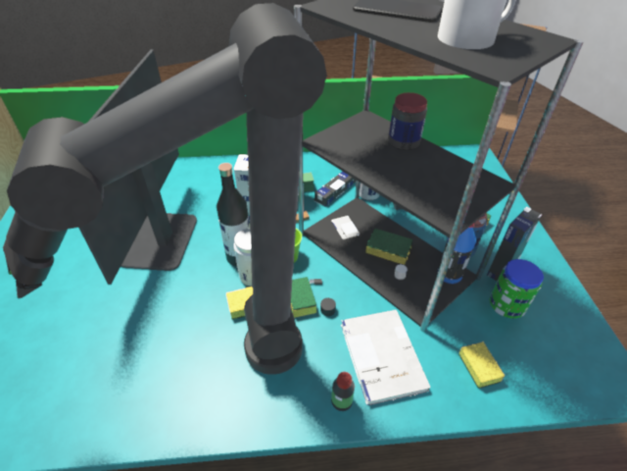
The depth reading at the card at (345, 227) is 1273mm.
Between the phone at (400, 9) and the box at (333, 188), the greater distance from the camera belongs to the box.
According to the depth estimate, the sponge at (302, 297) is 1055mm from the camera.
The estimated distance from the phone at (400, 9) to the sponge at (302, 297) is 652mm.
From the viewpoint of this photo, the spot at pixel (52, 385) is 930mm away.
